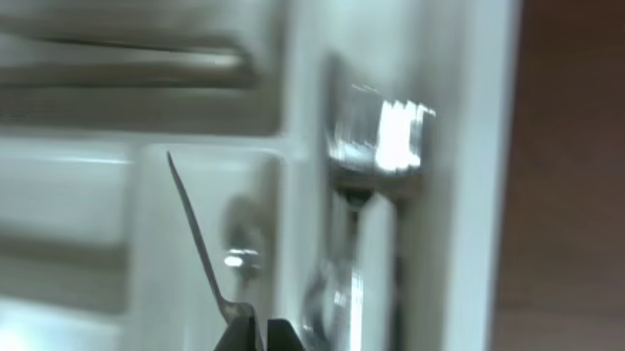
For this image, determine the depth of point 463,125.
Roughly 211 mm from the viewpoint.
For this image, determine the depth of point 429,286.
Roughly 240 mm from the viewpoint.
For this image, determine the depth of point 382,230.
Roughly 259 mm from the viewpoint.
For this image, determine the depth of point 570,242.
Roughly 251 mm from the viewpoint.
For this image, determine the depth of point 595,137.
Roughly 248 mm from the viewpoint.
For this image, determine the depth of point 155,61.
Roughly 284 mm from the viewpoint.
